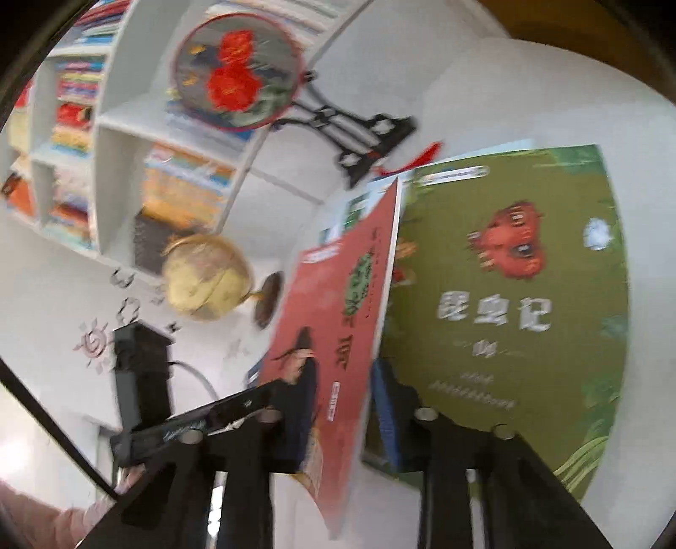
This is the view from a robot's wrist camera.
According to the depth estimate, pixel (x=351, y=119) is 0.305 m from the camera.
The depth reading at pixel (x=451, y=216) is 0.166 m.
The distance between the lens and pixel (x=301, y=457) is 0.070 m.
